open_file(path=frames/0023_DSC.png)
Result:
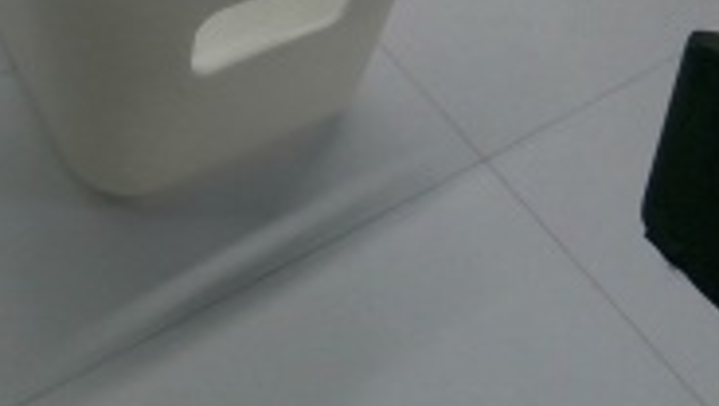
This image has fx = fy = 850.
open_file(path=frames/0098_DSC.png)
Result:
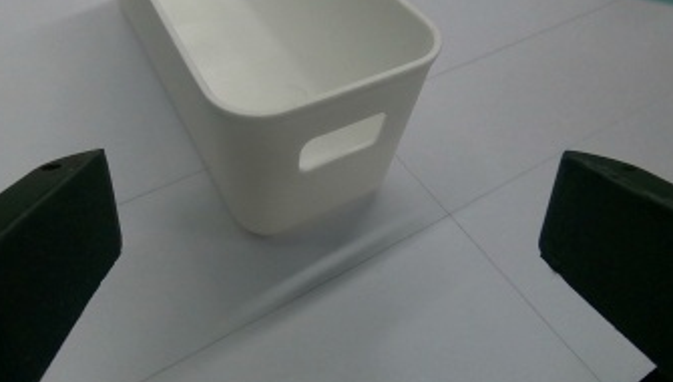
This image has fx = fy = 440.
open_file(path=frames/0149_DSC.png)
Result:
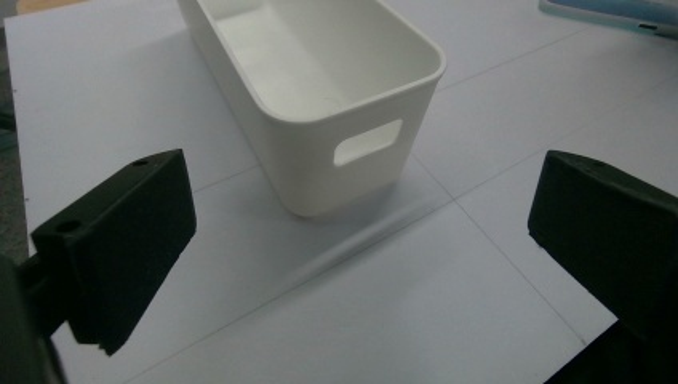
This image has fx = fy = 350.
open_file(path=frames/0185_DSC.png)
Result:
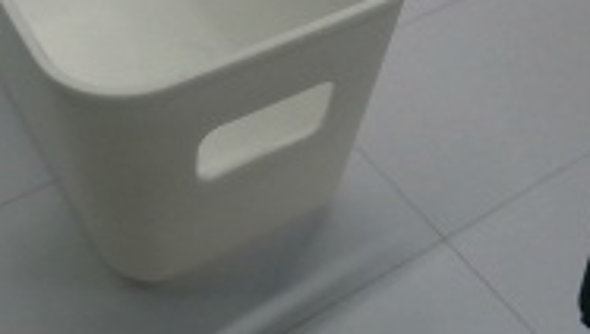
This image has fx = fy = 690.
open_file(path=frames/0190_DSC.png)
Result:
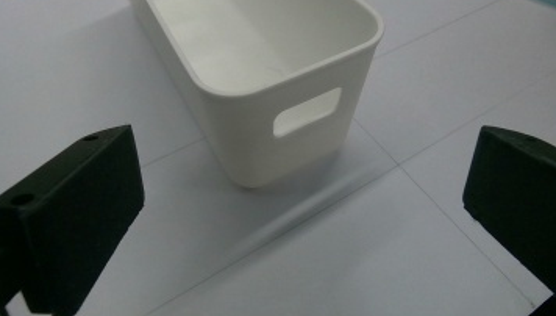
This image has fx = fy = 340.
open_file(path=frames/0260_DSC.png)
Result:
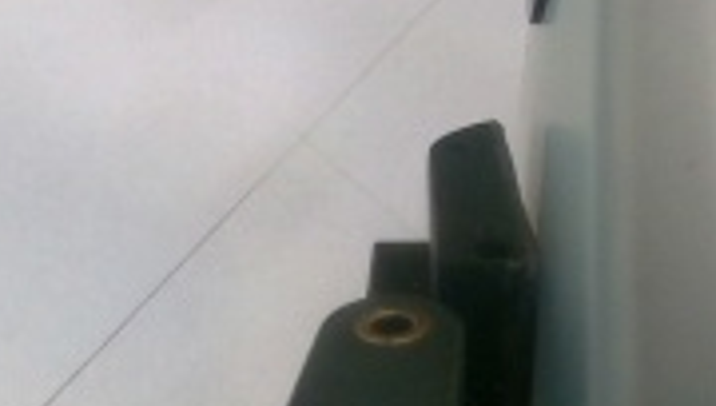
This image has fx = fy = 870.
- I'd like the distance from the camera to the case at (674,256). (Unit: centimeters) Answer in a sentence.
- The estimated depth of the case at (674,256) from the camera is 5.7 centimetres.
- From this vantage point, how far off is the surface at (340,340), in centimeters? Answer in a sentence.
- Looking through the camera, the surface at (340,340) is about 7.9 centimetres away.
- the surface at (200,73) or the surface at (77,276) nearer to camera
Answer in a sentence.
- Out of the surface at (200,73) and the surface at (77,276), closest to the camera is the surface at (77,276).
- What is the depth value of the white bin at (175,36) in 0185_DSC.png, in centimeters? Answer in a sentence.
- The camera depth at the white bin at (175,36) in 0185_DSC.png is 29.2 centimetres.
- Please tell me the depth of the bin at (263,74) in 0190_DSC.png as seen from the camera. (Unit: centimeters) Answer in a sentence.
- The bin at (263,74) in 0190_DSC.png lies at roughly 28.3 centimetres from the camera.
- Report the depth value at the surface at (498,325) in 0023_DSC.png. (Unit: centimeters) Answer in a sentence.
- From where the picture was taken, the surface at (498,325) in 0023_DSC.png is about 22.5 centimetres away.
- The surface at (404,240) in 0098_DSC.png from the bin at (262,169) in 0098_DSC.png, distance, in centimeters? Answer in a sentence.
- The actual distance between the surface at (404,240) in 0098_DSC.png and the bin at (262,169) in 0098_DSC.png is close to 9.5 centimetres.
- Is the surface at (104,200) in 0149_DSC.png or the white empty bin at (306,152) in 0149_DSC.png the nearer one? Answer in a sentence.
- Of the surface at (104,200) in 0149_DSC.png and the white empty bin at (306,152) in 0149_DSC.png, the one in front from the camera's view is the surface at (104,200) in 0149_DSC.png.
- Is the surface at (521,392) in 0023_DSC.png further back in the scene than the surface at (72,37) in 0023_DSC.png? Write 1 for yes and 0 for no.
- 1
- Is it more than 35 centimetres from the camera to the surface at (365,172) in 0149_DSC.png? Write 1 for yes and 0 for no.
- 0
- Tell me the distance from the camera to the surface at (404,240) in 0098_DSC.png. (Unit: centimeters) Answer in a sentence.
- Relative to the camera, the surface at (404,240) in 0098_DSC.png sits at a depth of 23.1 centimetres.
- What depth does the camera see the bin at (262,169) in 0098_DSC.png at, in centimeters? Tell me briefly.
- The bin at (262,169) in 0098_DSC.png sits 17.1 centimetres from the camera.
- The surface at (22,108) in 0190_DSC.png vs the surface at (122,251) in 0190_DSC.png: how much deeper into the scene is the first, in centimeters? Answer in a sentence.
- The extra depth of the surface at (22,108) in 0190_DSC.png over the surface at (122,251) in 0190_DSC.png is 7.0 centimetres.
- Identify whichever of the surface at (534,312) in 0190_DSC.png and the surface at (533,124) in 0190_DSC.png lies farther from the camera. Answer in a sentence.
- Comparing the surface at (533,124) in 0190_DSC.png and the surface at (534,312) in 0190_DSC.png, the more distant object is the surface at (533,124) in 0190_DSC.png.
